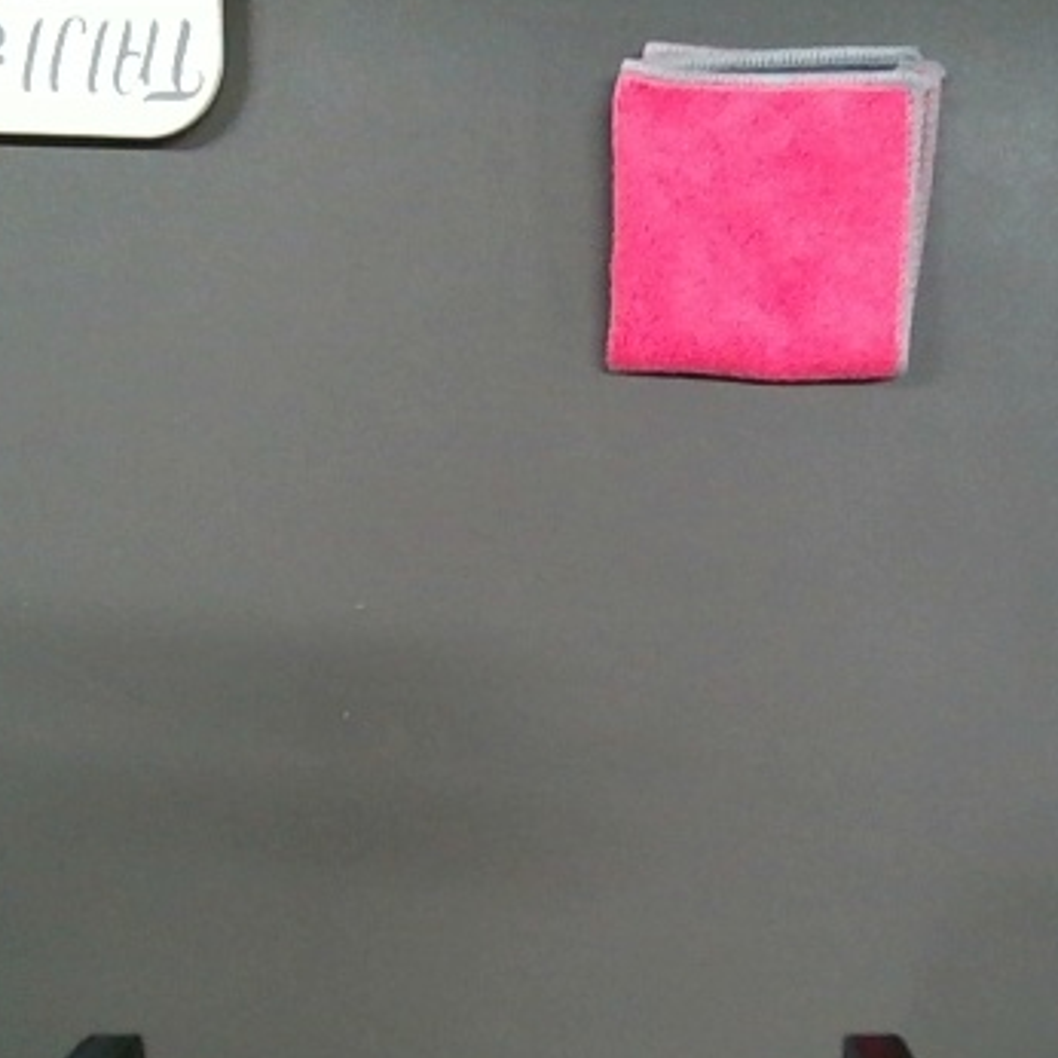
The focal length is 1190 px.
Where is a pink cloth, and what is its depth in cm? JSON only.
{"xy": [769, 166], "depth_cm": 45.8}
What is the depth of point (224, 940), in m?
0.593
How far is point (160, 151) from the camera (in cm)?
49.9
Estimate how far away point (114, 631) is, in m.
0.558
